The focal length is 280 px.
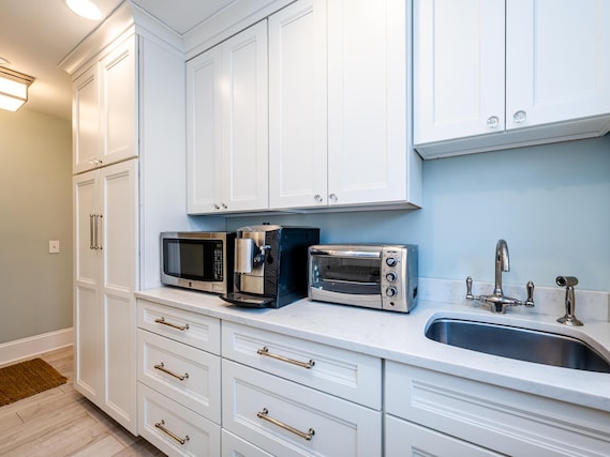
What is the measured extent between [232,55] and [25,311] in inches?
124

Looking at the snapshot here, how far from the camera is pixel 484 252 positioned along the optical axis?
1.26 m

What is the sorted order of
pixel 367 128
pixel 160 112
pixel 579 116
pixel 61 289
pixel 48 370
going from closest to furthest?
1. pixel 579 116
2. pixel 367 128
3. pixel 160 112
4. pixel 48 370
5. pixel 61 289

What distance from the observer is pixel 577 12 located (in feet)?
2.91

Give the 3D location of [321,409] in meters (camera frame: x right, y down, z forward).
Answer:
(0.05, 0.60, 0.94)

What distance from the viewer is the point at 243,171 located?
1604 mm

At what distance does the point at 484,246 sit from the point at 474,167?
0.36m

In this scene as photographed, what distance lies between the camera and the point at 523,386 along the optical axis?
2.10 ft

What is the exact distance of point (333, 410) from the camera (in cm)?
91

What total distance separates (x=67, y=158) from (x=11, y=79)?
1014 mm

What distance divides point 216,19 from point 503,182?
68.6 inches

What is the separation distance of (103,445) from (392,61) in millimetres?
2481

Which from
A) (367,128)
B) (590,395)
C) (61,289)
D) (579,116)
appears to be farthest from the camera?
(61,289)

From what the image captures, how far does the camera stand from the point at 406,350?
80cm

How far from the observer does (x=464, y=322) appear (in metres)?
1.15

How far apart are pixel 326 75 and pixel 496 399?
1328 mm

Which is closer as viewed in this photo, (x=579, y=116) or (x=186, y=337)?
(x=579, y=116)

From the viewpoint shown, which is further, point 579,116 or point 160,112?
point 160,112

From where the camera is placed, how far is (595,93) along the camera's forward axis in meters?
0.86

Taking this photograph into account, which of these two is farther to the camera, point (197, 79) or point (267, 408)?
point (197, 79)

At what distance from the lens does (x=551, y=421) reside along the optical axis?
2.09 ft

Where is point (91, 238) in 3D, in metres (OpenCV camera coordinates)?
(-1.42, 0.06, 1.88)

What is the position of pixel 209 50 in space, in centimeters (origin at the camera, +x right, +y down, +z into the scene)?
(-58, -109, 173)
